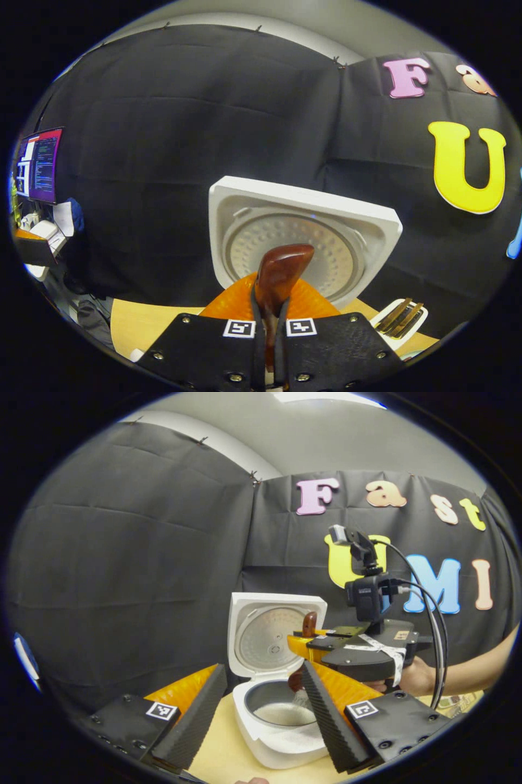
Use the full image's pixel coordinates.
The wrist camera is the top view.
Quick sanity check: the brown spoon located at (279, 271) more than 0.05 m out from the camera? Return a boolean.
True
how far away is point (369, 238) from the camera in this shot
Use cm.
15.2 cm.
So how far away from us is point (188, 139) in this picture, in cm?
It's about 75.1 cm away.
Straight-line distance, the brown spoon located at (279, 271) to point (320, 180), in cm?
About 68.2 cm, straight-line.
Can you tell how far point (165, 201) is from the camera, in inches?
The camera is 29.5 in from point (165, 201).
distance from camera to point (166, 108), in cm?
65.1 cm from the camera.
